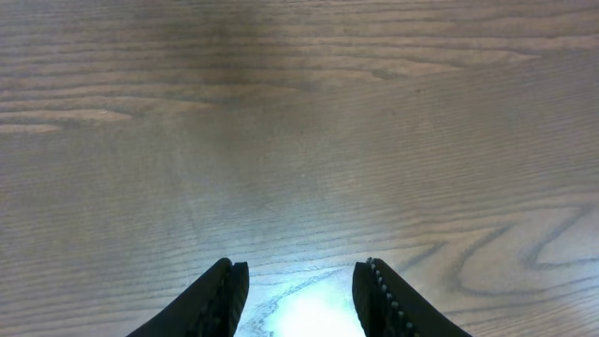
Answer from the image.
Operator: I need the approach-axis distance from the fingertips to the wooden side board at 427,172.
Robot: About 217 millimetres.
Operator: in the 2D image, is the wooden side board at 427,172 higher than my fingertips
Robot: Yes.
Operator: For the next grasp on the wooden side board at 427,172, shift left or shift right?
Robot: Right.
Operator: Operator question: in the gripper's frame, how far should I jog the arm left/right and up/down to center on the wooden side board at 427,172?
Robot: Right by 133 millimetres, down by 73 millimetres.
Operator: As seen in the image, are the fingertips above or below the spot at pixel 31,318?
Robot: Above.
